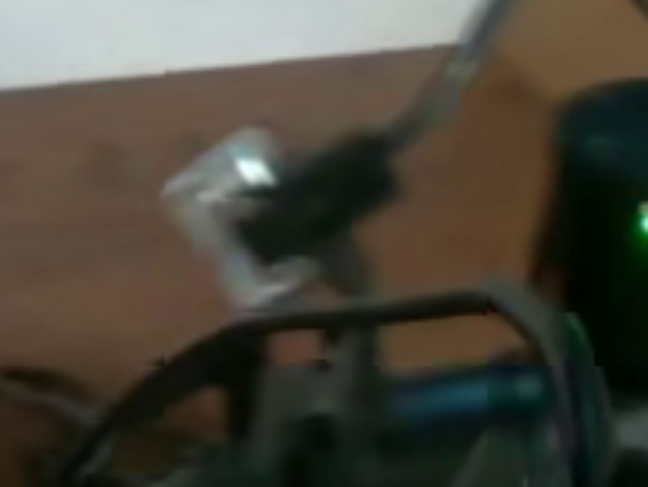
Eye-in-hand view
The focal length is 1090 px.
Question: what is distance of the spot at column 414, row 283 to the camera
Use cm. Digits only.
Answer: 77.9

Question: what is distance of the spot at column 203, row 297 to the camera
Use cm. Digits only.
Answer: 68.5

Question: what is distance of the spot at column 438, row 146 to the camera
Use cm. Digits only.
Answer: 95.0

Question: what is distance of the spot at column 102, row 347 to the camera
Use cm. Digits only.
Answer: 62.4

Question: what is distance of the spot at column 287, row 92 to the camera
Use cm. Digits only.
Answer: 91.9

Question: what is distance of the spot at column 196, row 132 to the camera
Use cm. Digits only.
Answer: 81.5

